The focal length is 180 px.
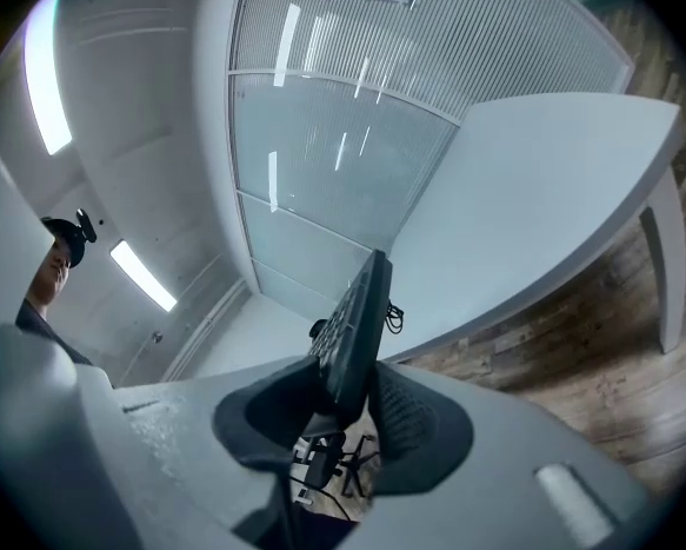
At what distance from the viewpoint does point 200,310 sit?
11.130 ft

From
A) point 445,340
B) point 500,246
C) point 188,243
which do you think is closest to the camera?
point 500,246

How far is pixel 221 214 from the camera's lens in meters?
2.345

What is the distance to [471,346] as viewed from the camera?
115.8 centimetres

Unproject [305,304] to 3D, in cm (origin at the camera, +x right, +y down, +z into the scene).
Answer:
(-71.8, 56.3, 332.4)

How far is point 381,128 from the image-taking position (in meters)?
0.969

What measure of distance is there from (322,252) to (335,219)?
0.530 metres

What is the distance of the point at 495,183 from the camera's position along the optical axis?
314 mm

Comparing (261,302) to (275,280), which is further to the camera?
(261,302)

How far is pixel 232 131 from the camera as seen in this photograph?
1302 mm

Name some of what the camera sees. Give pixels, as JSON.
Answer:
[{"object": "keyboard", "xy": [363, 325]}]

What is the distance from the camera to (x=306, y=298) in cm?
312.6

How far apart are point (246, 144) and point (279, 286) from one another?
2425 mm

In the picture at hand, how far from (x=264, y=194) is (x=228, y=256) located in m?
2.085

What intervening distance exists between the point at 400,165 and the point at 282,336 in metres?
3.653

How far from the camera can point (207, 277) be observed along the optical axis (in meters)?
3.337

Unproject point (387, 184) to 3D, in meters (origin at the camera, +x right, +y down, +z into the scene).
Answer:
(0.342, -0.691, 1.245)

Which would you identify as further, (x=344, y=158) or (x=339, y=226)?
(x=339, y=226)
